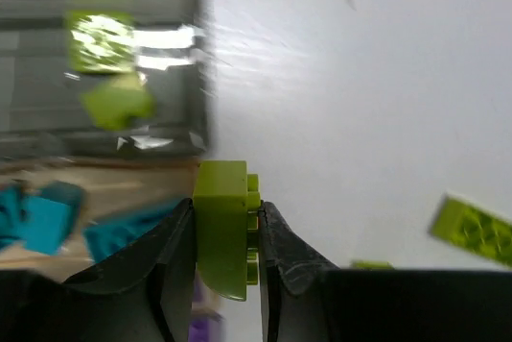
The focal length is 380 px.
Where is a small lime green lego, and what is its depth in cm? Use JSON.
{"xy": [470, 228], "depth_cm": 26.7}
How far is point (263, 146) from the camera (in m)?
0.25
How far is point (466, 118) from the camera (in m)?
0.27
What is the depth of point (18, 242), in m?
0.21
